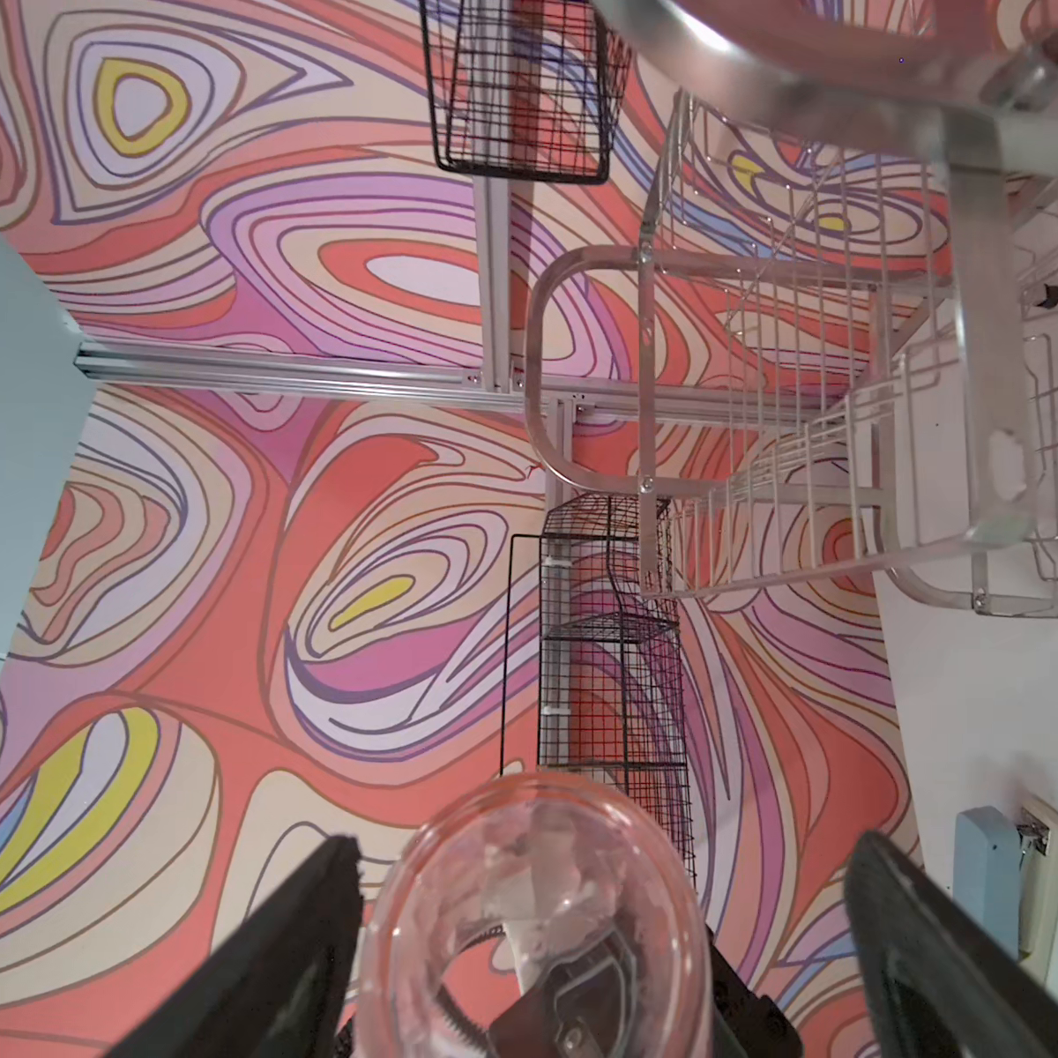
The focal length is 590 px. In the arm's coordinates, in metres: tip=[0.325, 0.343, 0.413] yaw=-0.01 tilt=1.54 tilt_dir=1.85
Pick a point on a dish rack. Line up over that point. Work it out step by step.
Dish rack: pixel (991, 368)
Going straight down, the gripper lands: right of the image
Error right in the image ~ 0.056 m (as if seen from straight overhead; perspective puts the point's pixel left of the landing spot)
Error up in the image ~ 0.060 m
Image right, in the arm's axes = (cos(yaw), sin(yaw)) = (cos(-0.01), sin(-0.01)) = (1.000, -0.010)
Image up, in the arm's axes = (-sin(yaw), cos(yaw)) = (0.010, 1.000)
Move = error right * image right + error up * image up = 0.056 * (1.000, -0.010) + 0.060 * (0.010, 1.000) = (0.057, 0.059) m
Target = tip + move = (0.325, 0.343) + (0.057, 0.059) = (0.382, 0.402) m
Distance to move = sqrt(0.057**2 + 0.059**2) = 0.082 m
Lined up before the move (within 0.02 m)? 0.082 >= 0.02, so no
